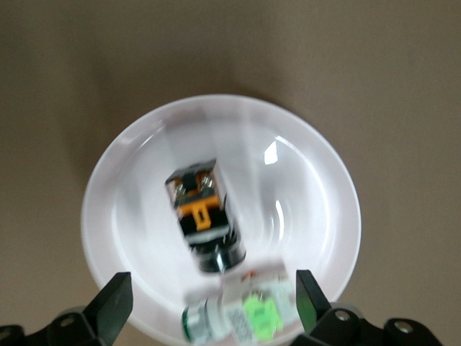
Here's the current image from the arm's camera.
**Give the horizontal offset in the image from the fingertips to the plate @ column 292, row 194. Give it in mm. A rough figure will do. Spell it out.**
Fifty-two millimetres to the right

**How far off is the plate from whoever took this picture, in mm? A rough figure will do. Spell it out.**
One hundred eighty-nine millimetres

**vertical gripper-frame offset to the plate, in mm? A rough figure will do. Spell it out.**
Forty-two millimetres up

